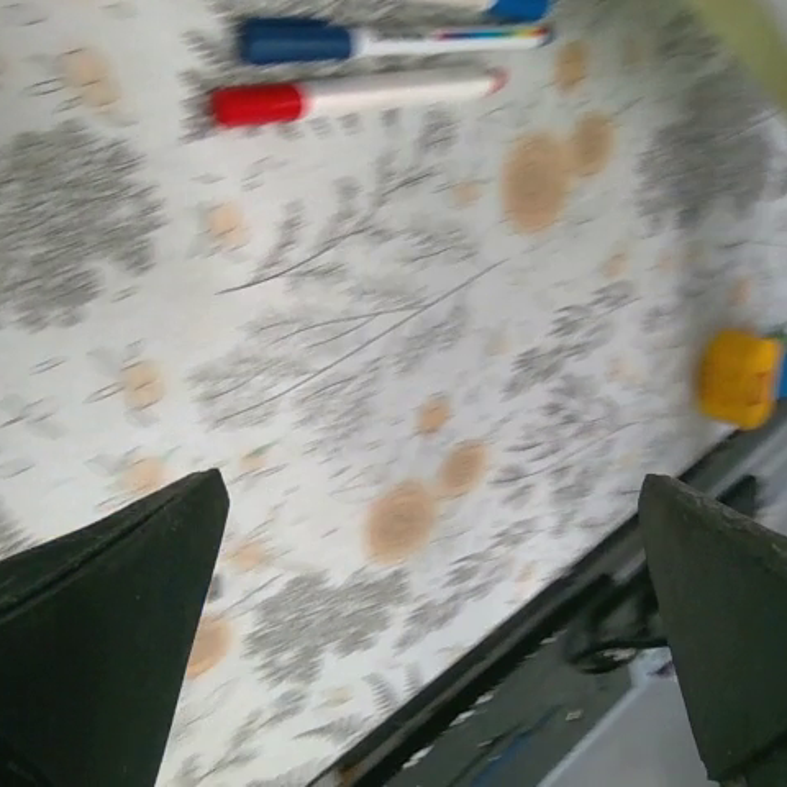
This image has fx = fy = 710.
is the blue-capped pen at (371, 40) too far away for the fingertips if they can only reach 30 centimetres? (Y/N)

N.

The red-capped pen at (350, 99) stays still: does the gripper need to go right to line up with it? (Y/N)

N.

